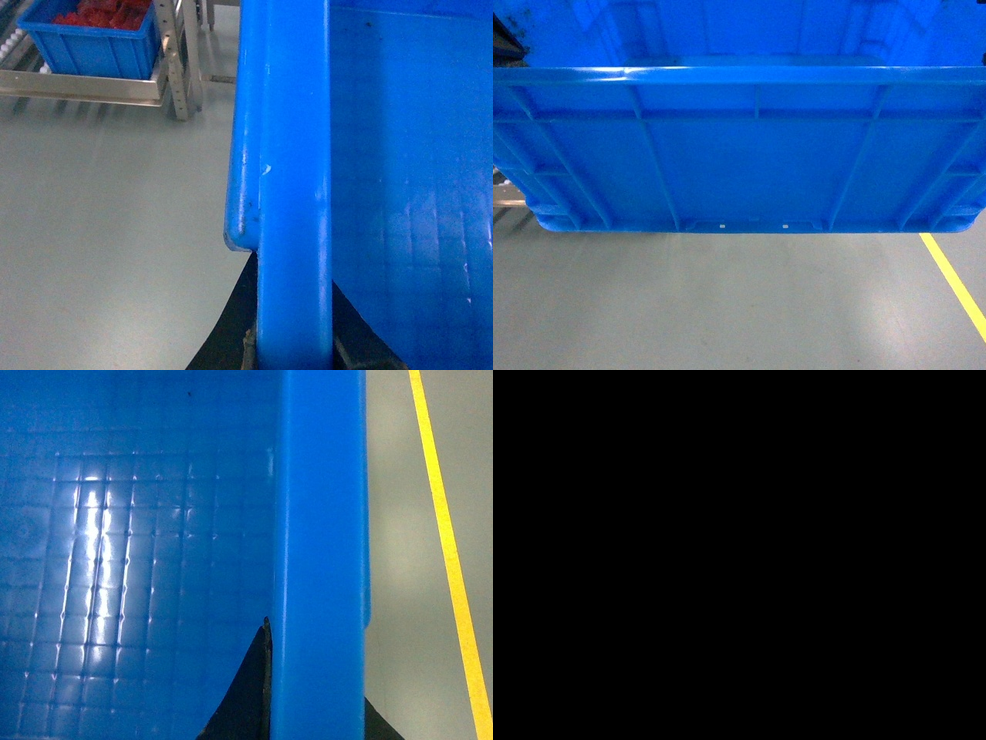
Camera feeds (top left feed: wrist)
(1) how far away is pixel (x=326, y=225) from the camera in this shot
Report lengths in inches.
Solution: 2.7 inches.
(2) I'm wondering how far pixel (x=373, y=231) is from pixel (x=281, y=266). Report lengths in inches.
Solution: 7.1 inches.
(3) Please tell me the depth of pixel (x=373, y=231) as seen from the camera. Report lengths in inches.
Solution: 9.0 inches.
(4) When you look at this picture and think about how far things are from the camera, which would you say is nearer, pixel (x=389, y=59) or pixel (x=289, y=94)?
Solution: Pixel (x=289, y=94).
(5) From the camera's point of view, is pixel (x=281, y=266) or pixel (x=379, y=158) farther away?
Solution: Pixel (x=379, y=158).
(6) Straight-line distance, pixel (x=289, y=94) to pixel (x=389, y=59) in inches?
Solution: 9.2 inches.
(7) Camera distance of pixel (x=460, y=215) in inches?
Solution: 9.3 inches.
